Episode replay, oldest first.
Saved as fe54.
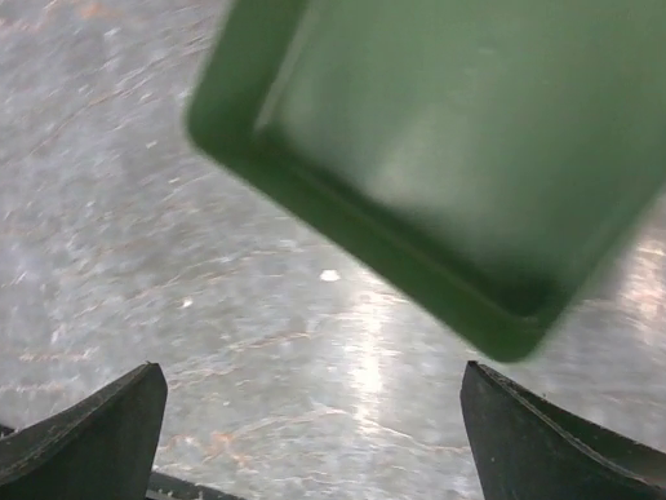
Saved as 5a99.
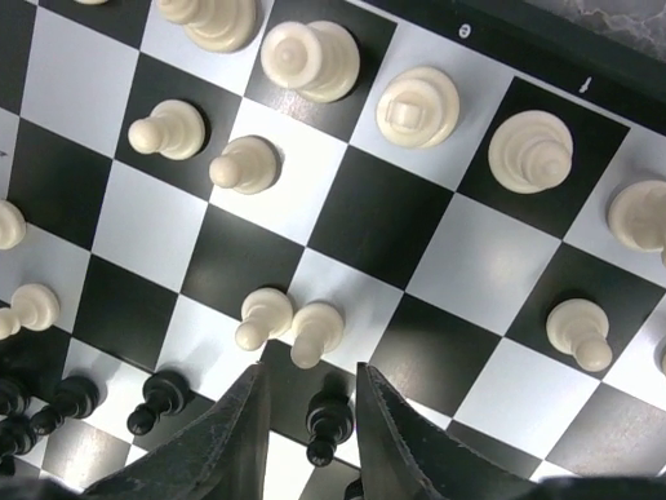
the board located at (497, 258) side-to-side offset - right: 5.2 centimeters
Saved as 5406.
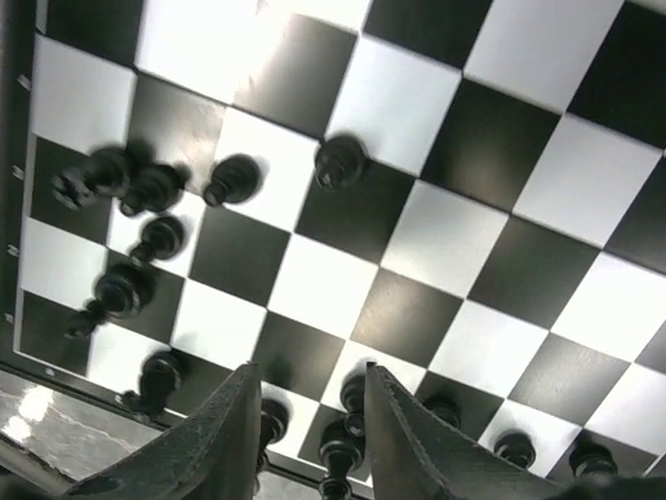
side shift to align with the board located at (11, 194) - left: 11.0 centimeters
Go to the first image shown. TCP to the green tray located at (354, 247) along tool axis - 10.2 centimeters
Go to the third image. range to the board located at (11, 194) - 20.2 centimeters
